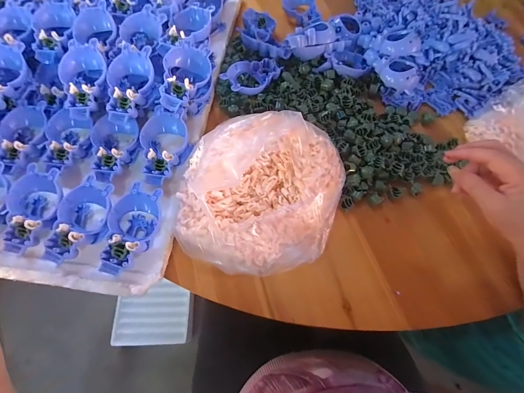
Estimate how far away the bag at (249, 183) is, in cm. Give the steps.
Edge pixels: (178, 192), (341, 192)
Real size ≈ 21.0 cm
Size in the image = 341 − 178 = 163 px
Focal length ≈ 280 px
Distance from the camera = focal length × real size ÷ size in the image = 280 × 21.0 ÷ 163 = 36.1 cm
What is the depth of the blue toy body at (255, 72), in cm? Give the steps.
Edge pixels: (219, 75), (279, 75)
Real size ≈ 9.3 cm
Size in the image = 279 − 219 = 60 px
Distance from the camera = focal length × real size ÷ size in the image = 280 × 9.3 ÷ 60 = 43.4 cm
